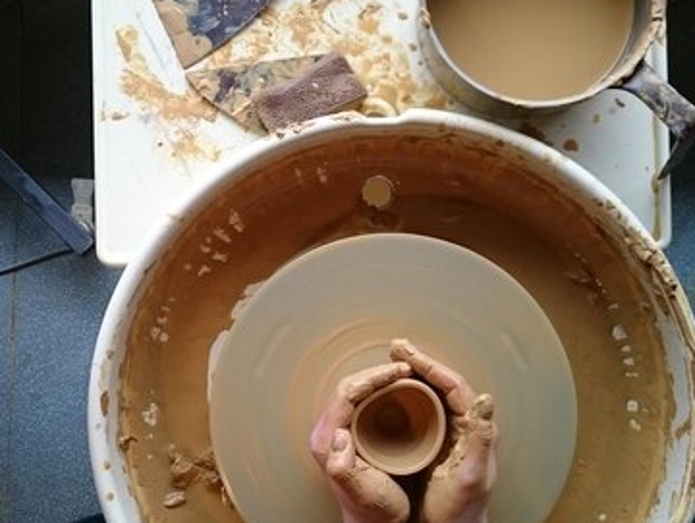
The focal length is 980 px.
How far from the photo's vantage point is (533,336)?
42.6 inches

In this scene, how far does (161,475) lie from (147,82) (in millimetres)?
438

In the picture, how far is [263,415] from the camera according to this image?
3.53ft

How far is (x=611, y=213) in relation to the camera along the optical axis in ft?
3.25

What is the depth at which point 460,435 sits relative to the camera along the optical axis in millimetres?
1009

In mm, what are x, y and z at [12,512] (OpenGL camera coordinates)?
(-559, -420, -1600)

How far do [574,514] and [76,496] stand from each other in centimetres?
86

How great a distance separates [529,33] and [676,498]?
51 cm

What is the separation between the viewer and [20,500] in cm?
160

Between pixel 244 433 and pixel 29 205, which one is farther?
pixel 29 205

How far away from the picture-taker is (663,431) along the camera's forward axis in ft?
3.55

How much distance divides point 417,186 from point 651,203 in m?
0.25

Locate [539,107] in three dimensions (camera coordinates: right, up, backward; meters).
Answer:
(0.18, 0.15, -0.94)

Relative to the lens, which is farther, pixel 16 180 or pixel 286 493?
pixel 16 180

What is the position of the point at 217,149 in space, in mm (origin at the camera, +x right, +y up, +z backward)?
(-139, 119, -1040)

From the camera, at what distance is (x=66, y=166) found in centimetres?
165

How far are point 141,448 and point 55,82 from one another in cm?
83

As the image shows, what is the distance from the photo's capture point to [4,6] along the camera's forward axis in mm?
1679

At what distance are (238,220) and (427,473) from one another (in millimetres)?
349

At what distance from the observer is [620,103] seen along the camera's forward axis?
1064 mm

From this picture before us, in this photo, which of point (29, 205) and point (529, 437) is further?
point (29, 205)
